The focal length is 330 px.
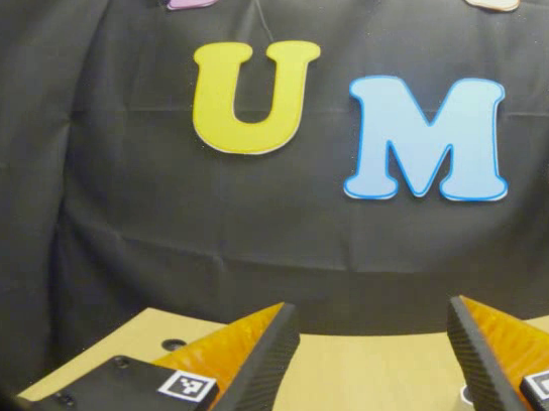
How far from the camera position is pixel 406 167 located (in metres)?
0.539

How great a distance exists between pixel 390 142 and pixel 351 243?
227 mm

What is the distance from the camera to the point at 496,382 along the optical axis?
60 millimetres

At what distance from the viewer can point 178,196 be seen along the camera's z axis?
0.671 metres

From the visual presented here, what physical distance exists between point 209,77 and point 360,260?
1.711 feet

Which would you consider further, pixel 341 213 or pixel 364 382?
pixel 341 213

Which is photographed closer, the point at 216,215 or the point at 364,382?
the point at 364,382

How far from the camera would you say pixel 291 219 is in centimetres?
62.4

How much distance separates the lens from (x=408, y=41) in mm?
521

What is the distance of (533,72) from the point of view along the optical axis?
46.1 centimetres

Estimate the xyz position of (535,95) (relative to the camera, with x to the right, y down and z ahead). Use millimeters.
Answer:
(531, -253, 469)

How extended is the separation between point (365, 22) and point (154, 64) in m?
0.491

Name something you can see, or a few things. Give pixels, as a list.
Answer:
- square black-and-white marker [186, 385]

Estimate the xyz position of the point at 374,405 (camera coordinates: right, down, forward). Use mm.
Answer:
(123, 371, 407)

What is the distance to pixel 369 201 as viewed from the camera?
578 millimetres

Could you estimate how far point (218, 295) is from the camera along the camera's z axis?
69.2cm

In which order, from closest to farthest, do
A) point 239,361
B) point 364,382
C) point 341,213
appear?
point 239,361, point 364,382, point 341,213

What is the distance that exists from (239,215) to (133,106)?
378 mm
